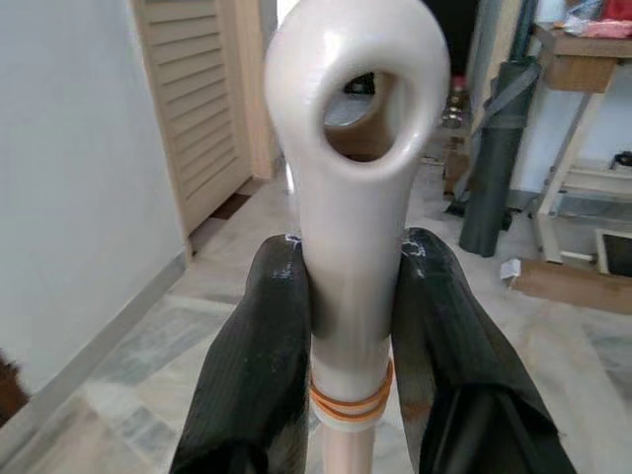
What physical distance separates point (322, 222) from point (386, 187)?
1.3 cm

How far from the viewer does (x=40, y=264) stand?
0.819 m

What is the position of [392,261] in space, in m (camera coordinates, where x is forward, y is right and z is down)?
(0.079, 0.015, 0.005)

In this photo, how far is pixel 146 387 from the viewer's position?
3.129ft

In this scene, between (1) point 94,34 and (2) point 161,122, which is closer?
(1) point 94,34

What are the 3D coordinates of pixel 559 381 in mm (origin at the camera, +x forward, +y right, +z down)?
(960, 579, 350)

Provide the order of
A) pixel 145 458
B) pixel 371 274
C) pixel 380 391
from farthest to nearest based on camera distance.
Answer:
pixel 145 458
pixel 380 391
pixel 371 274

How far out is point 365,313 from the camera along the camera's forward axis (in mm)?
84

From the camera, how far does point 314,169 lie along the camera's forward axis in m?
0.065

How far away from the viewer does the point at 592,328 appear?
3.645 ft

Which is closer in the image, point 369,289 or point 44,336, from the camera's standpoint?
point 369,289

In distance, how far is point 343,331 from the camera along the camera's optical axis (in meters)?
0.087

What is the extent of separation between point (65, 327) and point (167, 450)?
354 millimetres

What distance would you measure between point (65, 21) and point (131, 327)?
74.3 cm

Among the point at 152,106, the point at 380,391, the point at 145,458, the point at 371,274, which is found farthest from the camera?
the point at 152,106

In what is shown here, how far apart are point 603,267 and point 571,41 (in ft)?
2.187

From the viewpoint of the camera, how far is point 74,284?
0.901 metres

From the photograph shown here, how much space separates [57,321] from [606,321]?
1408mm

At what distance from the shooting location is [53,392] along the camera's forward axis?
2.921 feet

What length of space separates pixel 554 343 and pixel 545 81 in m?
0.706

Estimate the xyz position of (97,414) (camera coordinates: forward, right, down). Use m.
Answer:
(0.896, -0.490, 0.398)

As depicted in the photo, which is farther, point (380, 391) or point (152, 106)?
point (152, 106)

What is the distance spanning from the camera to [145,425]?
0.877 m
